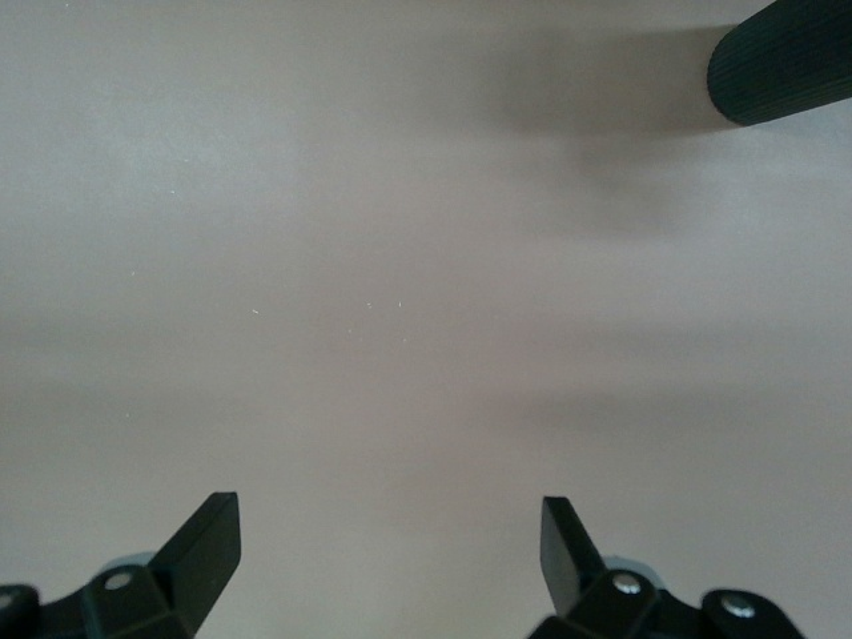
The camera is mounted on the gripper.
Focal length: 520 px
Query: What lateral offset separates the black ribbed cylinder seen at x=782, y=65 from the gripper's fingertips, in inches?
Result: right: 11.1 in
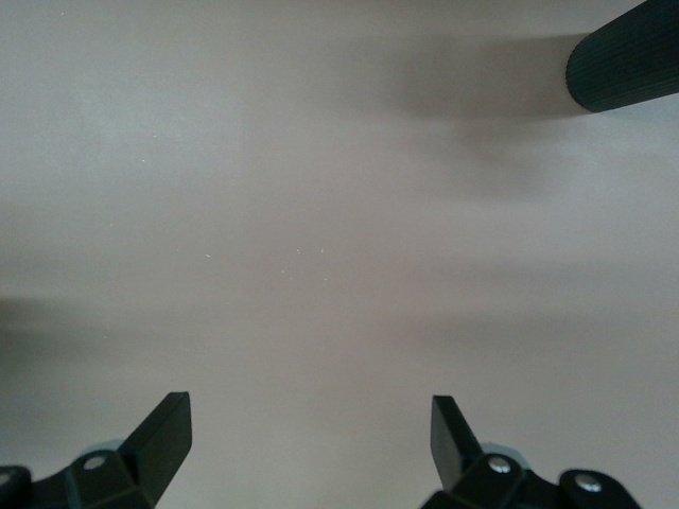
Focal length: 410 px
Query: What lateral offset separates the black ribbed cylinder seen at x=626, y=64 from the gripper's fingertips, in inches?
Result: right: 11.3 in
